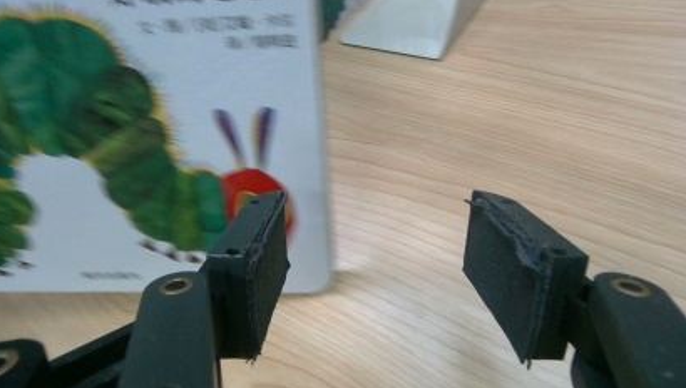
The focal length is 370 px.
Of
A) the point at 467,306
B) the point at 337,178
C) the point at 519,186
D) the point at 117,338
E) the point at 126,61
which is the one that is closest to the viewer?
the point at 117,338

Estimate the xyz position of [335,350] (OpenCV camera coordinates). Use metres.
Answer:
(-0.003, 0.063, 0.147)

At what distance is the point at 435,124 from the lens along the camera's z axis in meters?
0.203

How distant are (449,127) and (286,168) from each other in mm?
105

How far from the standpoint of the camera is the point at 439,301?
14.8 cm

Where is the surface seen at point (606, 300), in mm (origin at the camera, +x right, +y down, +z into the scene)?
(42, 17, 58)

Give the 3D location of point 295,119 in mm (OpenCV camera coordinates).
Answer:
(-16, -26, 125)

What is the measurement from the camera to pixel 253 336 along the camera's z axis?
70 millimetres

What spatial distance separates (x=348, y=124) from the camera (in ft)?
0.722

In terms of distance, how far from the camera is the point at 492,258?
8.3 cm

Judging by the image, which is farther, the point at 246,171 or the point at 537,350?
the point at 246,171

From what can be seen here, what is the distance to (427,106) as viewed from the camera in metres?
0.212

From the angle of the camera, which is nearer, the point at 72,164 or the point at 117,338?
the point at 117,338

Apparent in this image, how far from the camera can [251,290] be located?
0.226ft

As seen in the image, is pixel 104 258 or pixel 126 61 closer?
pixel 126 61

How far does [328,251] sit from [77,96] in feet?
0.348

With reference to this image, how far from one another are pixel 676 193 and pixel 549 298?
13.1cm

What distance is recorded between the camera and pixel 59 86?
0.123 meters

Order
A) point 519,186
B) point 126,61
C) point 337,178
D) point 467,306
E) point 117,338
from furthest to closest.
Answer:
point 337,178
point 519,186
point 467,306
point 126,61
point 117,338

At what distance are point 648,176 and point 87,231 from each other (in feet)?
0.788

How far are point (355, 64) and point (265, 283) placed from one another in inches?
8.28

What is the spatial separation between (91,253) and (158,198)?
0.045 metres

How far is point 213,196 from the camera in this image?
0.462ft
